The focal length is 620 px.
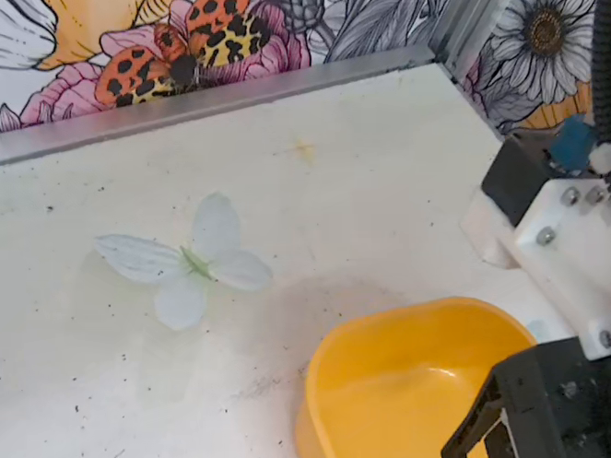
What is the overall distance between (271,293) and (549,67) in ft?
1.261

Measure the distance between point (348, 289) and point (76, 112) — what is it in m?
0.246

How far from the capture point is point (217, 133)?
0.507 meters

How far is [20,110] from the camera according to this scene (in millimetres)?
466

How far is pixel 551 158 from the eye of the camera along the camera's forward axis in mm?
254

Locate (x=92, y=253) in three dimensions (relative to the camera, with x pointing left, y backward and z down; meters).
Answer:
(0.139, -0.408, 0.018)

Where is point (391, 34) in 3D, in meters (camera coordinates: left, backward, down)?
(-0.085, -0.661, -0.176)

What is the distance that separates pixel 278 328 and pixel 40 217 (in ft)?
0.558

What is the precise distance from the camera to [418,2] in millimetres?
652

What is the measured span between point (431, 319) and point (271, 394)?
0.110 m

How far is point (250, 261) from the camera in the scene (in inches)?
17.41

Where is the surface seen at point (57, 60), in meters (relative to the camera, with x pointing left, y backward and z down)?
(0.173, -0.455, -0.106)

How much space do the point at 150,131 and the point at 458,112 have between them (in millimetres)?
294

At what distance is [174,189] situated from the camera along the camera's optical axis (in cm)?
46.0

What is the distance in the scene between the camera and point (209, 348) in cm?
39.1

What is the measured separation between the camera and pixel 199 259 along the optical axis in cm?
43.0

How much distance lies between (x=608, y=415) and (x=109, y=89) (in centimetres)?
42.0

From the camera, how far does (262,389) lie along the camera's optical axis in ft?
1.261
